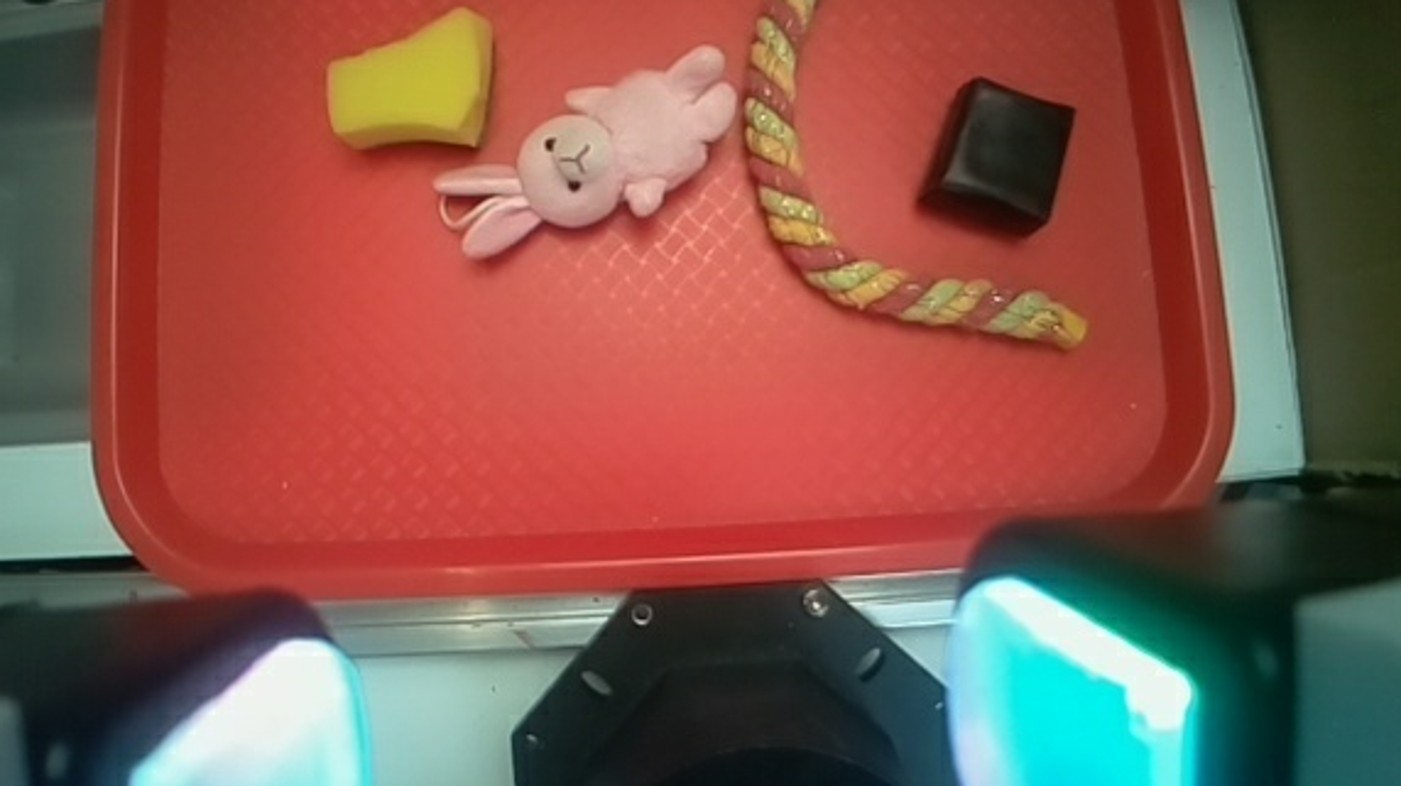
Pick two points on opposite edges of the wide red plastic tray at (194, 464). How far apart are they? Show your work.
True size ≈ 42.5 cm
Edge pixels: (98, 212), (1199, 160)
Apparent size = √((1199 - 98)² + (212 - 160)²) = 1102 px
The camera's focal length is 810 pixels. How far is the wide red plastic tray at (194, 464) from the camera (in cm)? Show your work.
Distance = focal length · true size / apparent size = 810 · 42.5 / 1102 = 31.2 cm
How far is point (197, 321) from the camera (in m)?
0.308
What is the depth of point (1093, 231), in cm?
31.6
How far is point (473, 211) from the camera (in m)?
0.309
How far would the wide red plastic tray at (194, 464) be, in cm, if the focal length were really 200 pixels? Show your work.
Distance = focal length · true size / apparent size = 200 · 42.5 / 1102 = 7.7 cm
